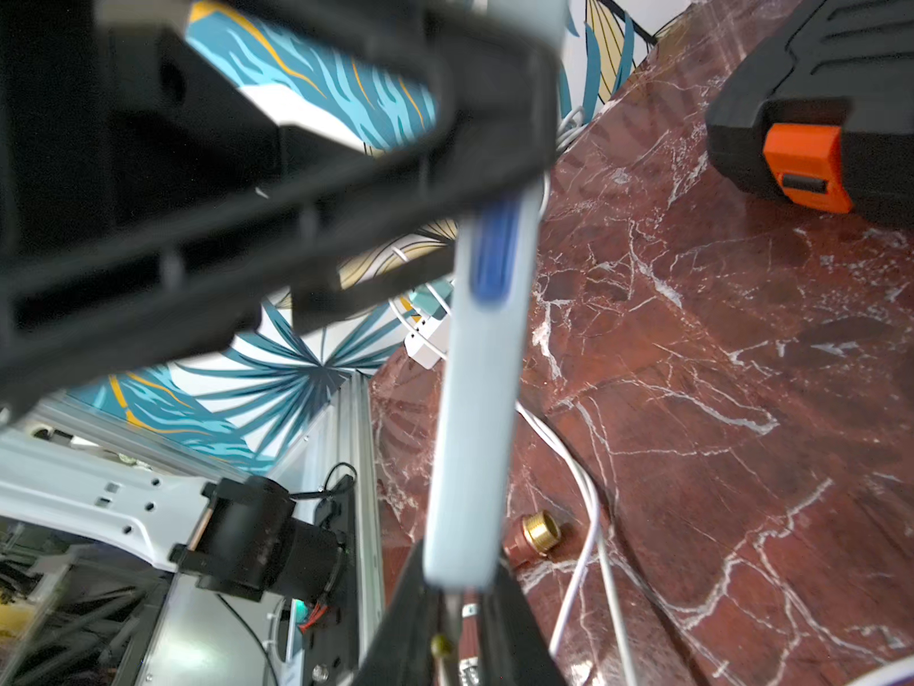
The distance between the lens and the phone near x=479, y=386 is 2.1 inches.
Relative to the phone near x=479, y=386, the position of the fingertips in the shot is lower.
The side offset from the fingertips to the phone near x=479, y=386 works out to 0.1 inches to the right.
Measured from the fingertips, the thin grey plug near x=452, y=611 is 0.9 inches away.
